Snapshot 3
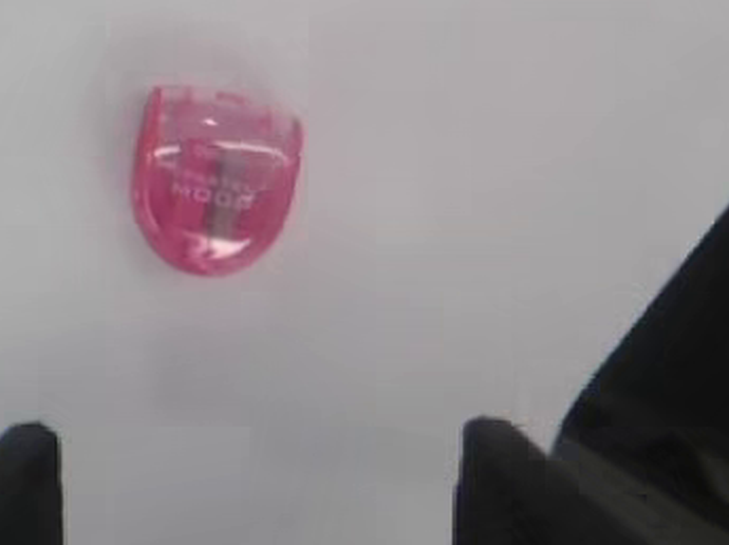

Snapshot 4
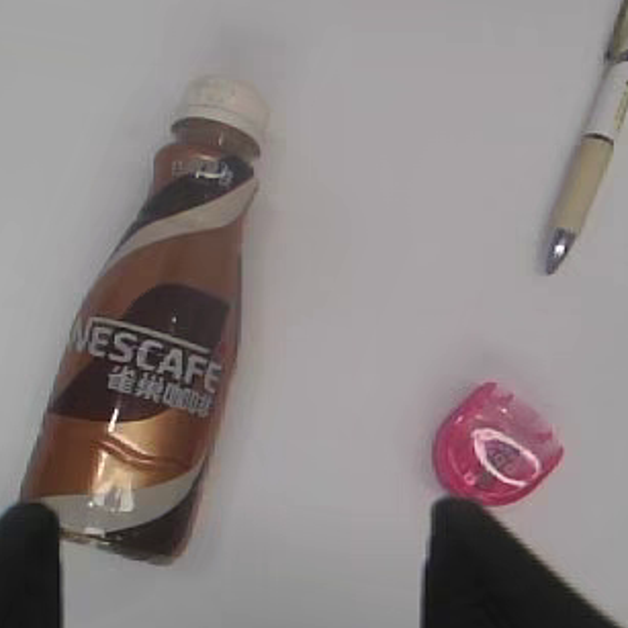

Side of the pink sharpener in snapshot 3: left.
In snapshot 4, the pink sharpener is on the right.
